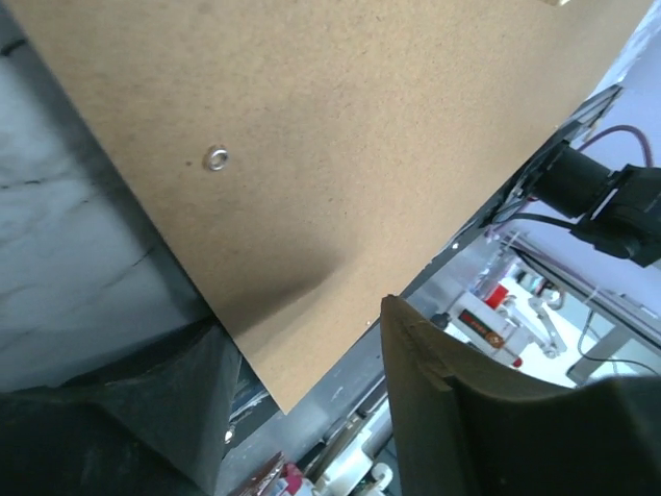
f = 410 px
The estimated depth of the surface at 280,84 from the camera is 8 cm.
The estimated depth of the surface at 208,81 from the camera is 6 cm.
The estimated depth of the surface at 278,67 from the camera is 7 cm.
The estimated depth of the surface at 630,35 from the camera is 36 cm.
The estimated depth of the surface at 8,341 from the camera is 7 cm.
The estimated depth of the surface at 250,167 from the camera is 9 cm.
